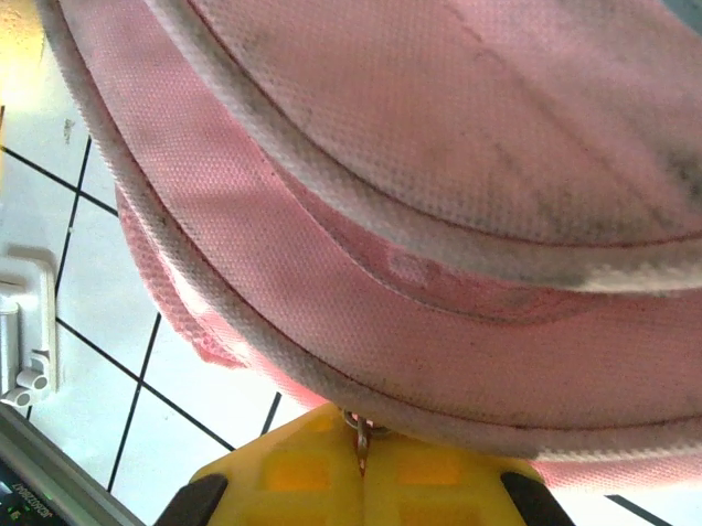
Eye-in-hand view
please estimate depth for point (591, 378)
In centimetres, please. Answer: 6.4 centimetres from the camera.
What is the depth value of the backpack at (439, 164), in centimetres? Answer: It's roughly 6.2 centimetres from the lens.
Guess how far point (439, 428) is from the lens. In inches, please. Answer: Somewhere near 2.5 inches.
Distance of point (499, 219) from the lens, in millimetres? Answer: Roughly 61 millimetres.
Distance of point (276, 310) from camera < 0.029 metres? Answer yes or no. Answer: No
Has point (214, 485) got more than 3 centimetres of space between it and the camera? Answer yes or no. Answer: Yes
